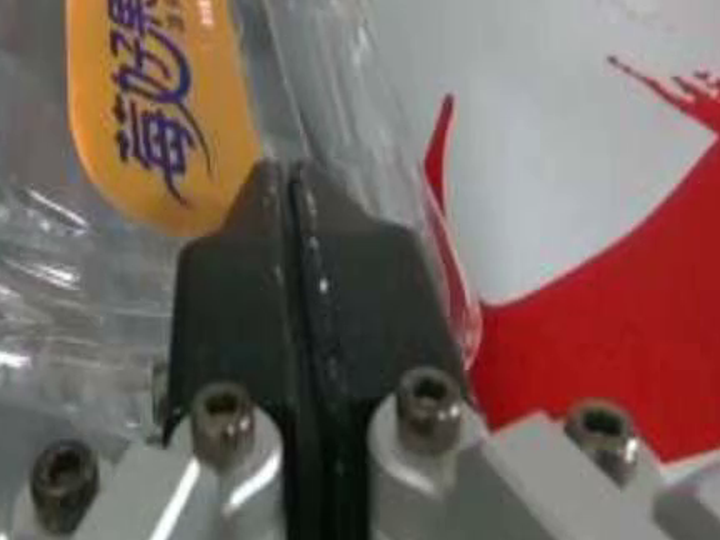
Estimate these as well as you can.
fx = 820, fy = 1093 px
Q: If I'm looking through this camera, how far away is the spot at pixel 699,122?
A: 9.7 inches
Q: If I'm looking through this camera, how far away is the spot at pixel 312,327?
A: 4.3 inches
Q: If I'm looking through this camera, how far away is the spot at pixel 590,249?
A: 10.4 inches
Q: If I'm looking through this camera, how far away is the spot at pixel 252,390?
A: 3.9 inches
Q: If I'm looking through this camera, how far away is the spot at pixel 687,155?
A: 9.8 inches
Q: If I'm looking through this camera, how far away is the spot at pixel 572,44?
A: 10.0 inches
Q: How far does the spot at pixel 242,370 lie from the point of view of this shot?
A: 4.0 inches
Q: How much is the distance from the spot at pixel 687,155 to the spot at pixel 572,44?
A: 1.6 inches
